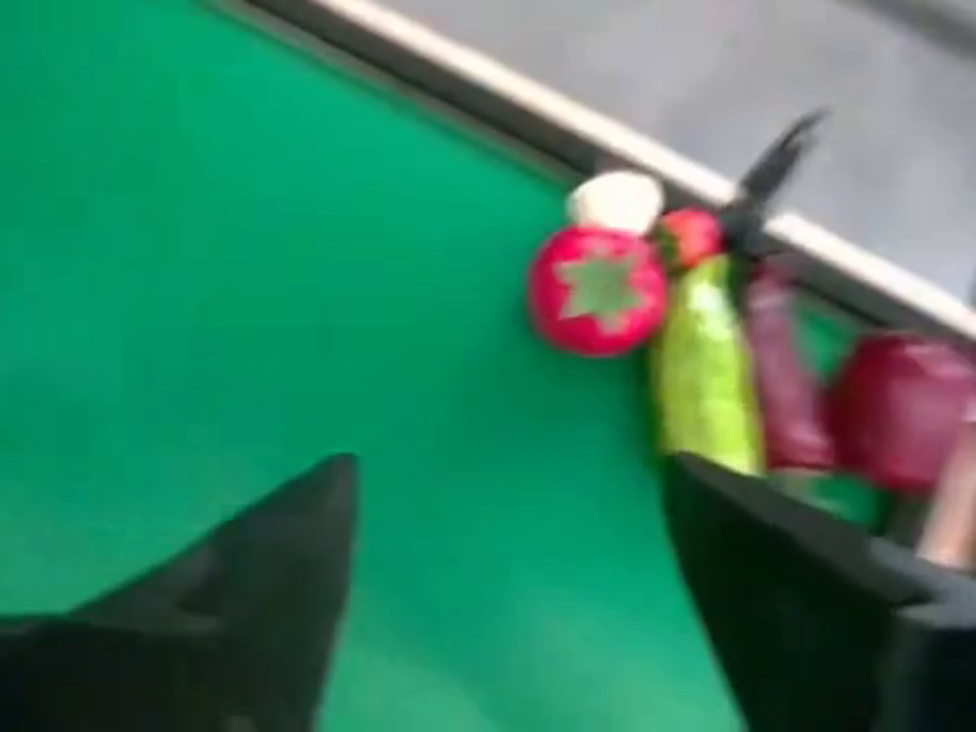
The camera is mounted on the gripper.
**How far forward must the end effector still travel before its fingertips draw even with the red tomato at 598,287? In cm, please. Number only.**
22.1

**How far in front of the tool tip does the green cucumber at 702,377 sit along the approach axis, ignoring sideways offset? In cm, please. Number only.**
21.4

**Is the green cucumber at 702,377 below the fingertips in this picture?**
Nope

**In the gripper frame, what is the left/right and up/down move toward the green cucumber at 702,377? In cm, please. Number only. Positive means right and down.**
(11.2, 6.6)

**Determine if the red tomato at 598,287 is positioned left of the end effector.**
Nope

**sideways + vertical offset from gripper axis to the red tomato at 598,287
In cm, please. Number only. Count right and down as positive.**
(5.8, 2.1)

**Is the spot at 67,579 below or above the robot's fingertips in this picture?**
Below

